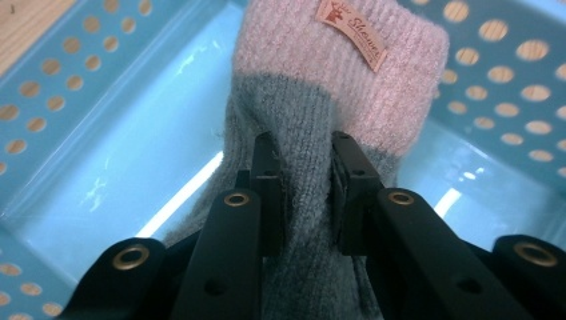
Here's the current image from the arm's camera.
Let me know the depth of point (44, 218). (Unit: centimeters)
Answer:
Approximately 16.4 cm.
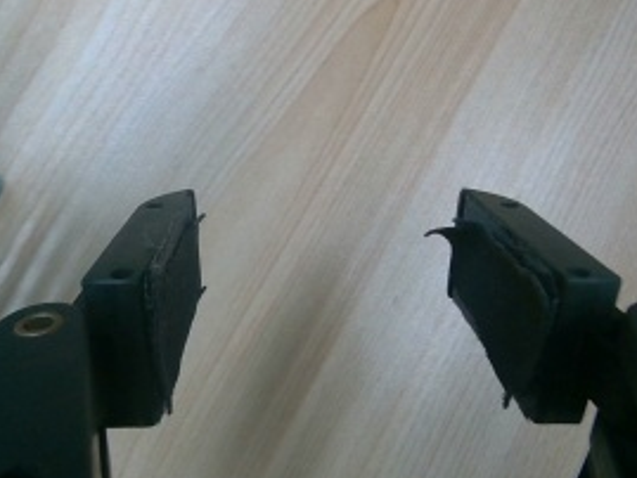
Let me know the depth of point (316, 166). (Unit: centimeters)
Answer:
Approximately 16.5 cm.
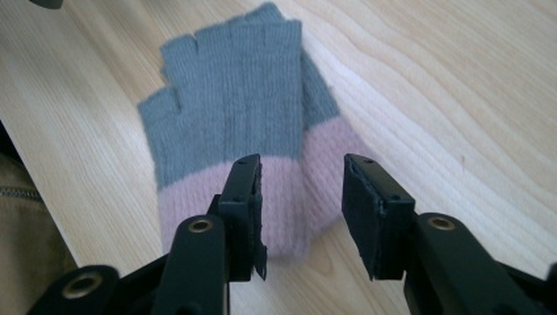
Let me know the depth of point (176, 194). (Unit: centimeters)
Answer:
Approximately 15.8 cm.
